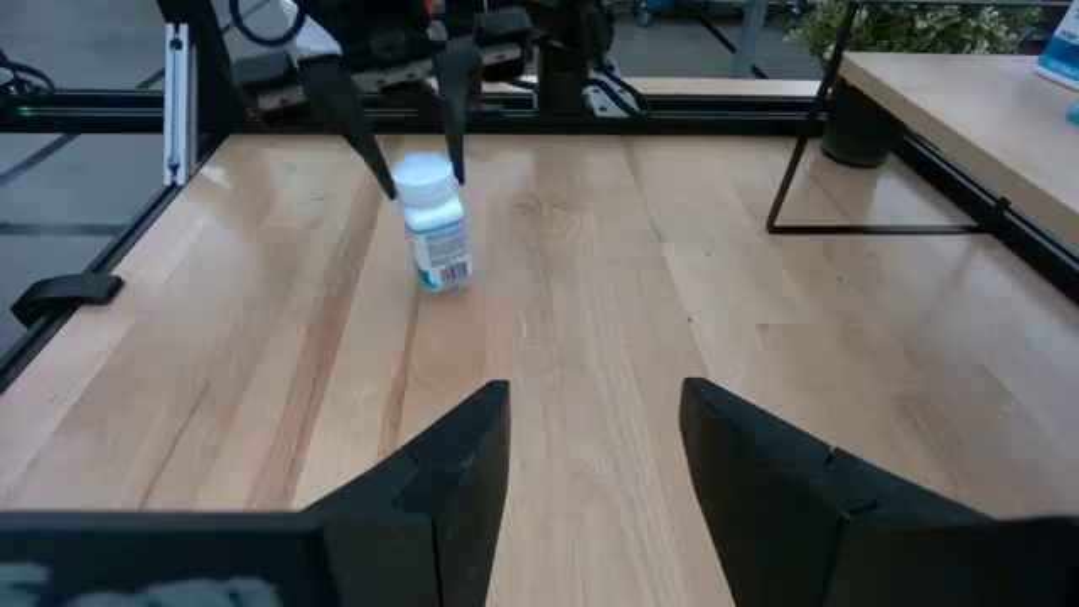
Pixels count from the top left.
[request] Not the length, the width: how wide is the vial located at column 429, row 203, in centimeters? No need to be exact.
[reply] 4 centimeters
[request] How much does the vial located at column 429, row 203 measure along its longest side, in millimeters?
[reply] 95 millimeters
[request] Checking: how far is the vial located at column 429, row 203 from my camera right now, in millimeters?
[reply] 343 millimeters
